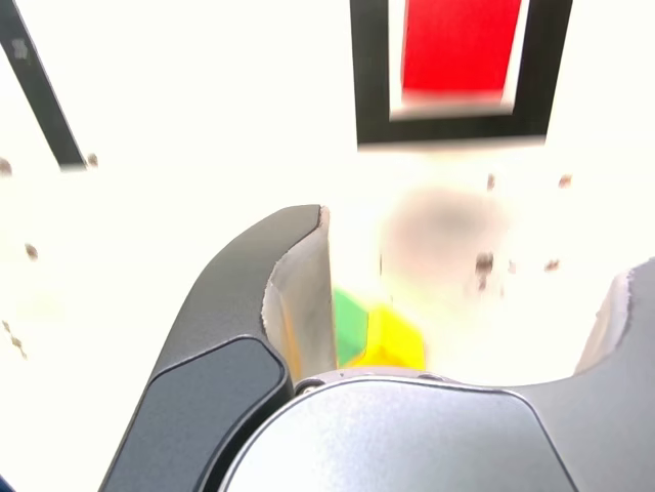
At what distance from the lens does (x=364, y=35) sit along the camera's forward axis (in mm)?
191

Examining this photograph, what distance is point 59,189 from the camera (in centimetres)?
26.1

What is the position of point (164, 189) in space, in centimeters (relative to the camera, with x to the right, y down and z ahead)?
(-10.1, -3.6, 25.1)

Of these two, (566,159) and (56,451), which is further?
(56,451)

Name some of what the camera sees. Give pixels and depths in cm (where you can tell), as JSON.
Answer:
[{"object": "yellow cube", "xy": [399, 339], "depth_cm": 26.6}, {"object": "red cube", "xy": [461, 46]}, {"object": "green cube", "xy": [350, 326]}, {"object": "strip", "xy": [36, 86], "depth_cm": 22.6}]

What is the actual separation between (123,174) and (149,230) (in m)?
0.040

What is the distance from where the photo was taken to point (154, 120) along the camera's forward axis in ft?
0.747

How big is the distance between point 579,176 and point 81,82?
27.9 cm

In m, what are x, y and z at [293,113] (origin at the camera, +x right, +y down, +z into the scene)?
(-0.017, -0.072, 0.215)

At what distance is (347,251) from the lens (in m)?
0.257

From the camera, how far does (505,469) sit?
4.8cm

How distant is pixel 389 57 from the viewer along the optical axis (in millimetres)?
195

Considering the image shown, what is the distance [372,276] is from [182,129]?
0.146 meters

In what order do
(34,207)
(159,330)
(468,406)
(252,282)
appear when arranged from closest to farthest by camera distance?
(468,406) < (252,282) < (34,207) < (159,330)

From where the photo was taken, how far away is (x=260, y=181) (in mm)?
239

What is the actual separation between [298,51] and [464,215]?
12.8 cm

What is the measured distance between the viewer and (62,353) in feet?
1.161

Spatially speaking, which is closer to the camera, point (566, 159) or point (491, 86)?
point (491, 86)
